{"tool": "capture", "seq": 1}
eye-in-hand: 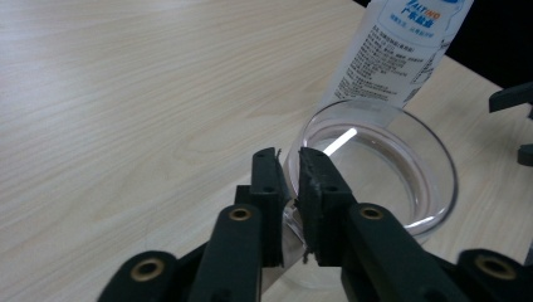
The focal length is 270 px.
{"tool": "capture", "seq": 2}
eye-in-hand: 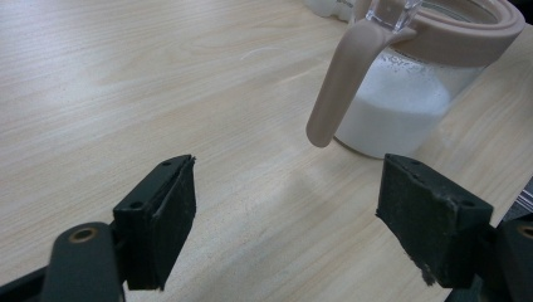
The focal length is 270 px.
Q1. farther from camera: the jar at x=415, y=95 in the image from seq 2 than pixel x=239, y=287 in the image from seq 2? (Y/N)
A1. Y.

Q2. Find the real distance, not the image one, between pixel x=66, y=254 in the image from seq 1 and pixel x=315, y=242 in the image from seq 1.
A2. Approximately 179 mm.

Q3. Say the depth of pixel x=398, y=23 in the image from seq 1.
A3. Close to 176 mm.

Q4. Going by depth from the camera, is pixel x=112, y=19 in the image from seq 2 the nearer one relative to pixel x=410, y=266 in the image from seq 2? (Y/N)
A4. N.

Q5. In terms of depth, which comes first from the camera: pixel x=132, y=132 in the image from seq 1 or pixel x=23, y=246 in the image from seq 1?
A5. Pixel x=23, y=246 in the image from seq 1 is nearer the lens.

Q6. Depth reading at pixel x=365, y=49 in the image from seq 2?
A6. Somewhere near 117 mm.

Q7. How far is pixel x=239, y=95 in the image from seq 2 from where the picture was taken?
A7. Its depth is about 217 mm.

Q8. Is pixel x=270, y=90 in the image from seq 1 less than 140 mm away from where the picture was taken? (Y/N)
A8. N.

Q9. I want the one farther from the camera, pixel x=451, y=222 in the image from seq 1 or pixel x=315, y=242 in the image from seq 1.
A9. That would be pixel x=451, y=222 in the image from seq 1.

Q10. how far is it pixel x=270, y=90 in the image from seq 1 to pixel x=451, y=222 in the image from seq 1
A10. I'd say 222 mm.

